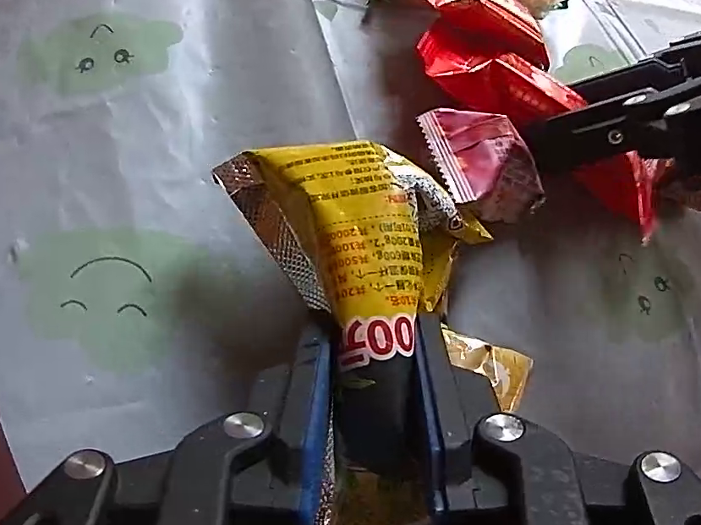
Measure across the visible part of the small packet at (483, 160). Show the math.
True span ≈ 3.9 cm
Edges: (460, 111), (513, 221)
Span in pixels = √((513 − 460)² + (221 − 111)²) = 122 px
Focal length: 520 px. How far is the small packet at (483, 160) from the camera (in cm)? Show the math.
Distance = focal length × true span ÷ span in pixels = 520 × 3.9 ÷ 122 = 16.6 cm
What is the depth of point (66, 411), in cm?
11.4
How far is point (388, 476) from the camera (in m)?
0.097
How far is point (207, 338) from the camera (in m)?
0.136
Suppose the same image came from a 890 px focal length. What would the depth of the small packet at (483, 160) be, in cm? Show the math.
Distance = focal length × true span ÷ span in pixels = 890 × 3.9 ÷ 122 = 28.5 cm
